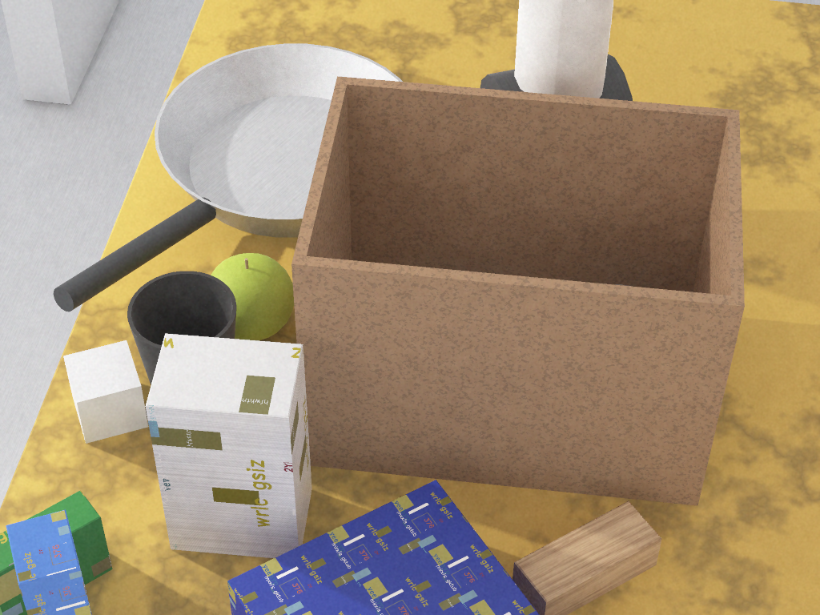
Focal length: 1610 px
> From the viewpoint of this shot, is the pan at (237, 150) under 3 m away?
yes
> Not the pixel distance, the real one: how far is point (655, 219) from point (196, 572)? Roughly is fine.
approx. 0.4 m
> The block at (588, 561) is how far from the camera? Roughly is fine.
approx. 1.1 m
> Determine whether point (491, 255) or the box at (231, 444) is closer to the camera.
the box at (231, 444)
> Find the distance between the cube at (106, 391) and the camera. Roughly is fine.
approx. 1.2 m
